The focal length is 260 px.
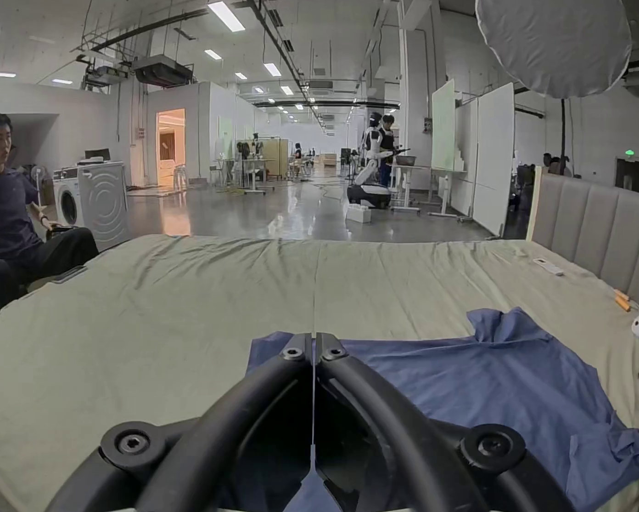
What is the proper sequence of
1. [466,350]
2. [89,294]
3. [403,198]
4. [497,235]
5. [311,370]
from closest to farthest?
[311,370] < [466,350] < [89,294] < [497,235] < [403,198]

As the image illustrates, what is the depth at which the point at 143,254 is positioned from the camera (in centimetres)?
87.2

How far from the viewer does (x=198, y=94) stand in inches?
226.24

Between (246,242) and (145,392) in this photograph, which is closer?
(145,392)

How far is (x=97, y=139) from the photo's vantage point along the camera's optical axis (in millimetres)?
4845

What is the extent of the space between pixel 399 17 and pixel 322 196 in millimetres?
4395

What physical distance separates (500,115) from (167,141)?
7894 mm

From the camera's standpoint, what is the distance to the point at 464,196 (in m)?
3.549

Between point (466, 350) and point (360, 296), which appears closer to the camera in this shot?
point (466, 350)

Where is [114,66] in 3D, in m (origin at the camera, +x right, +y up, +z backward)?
(-5.524, 4.834, -4.200)

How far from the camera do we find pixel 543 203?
0.956 metres

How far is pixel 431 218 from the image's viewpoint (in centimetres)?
361.1

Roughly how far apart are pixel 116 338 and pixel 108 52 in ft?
26.122

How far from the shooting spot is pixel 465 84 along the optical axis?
198.57 inches

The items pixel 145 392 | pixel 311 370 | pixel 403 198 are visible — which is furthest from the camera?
pixel 403 198

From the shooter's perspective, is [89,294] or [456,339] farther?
[89,294]

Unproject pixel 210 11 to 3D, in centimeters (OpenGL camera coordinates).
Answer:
(-199.4, 436.1, -300.7)

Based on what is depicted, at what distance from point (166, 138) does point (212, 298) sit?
7782 millimetres

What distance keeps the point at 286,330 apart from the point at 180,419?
0.284m

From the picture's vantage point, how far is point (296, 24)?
507.3 cm

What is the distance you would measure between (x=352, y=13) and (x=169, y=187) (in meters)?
6.634

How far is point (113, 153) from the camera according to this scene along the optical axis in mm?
5369

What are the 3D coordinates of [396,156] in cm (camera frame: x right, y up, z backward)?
(128.8, 160.6, -396.2)
